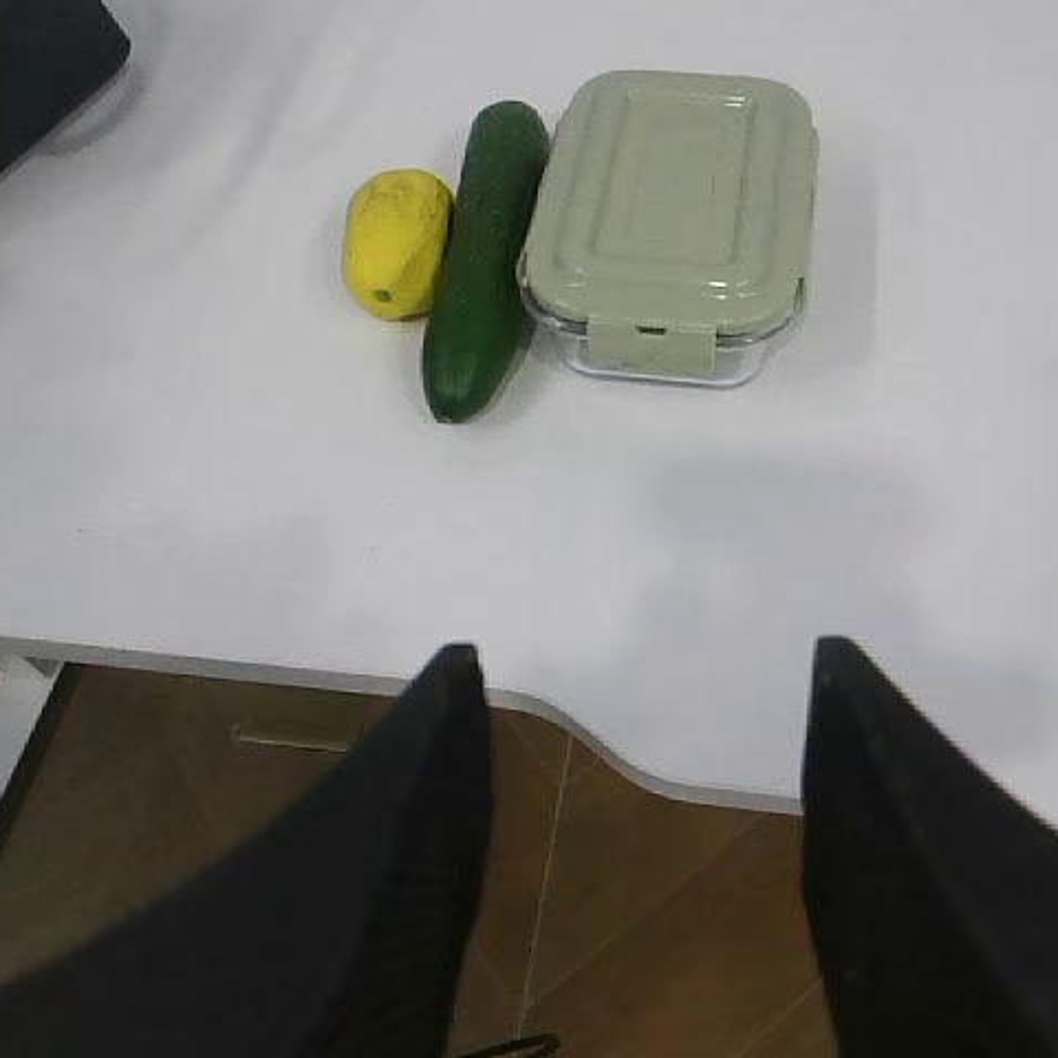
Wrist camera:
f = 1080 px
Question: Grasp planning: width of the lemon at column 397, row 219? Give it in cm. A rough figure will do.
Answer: 4 centimetres or so.

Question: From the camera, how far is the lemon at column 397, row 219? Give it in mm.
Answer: 432 millimetres, roughly.

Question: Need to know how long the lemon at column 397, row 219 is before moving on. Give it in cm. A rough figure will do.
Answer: It's 6 centimetres long.

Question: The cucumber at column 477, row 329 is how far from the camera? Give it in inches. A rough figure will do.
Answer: The camera is 16 inches from the cucumber at column 477, row 329.

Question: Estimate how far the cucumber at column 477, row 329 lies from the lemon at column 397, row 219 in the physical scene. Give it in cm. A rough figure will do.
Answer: Around 6 centimetres.

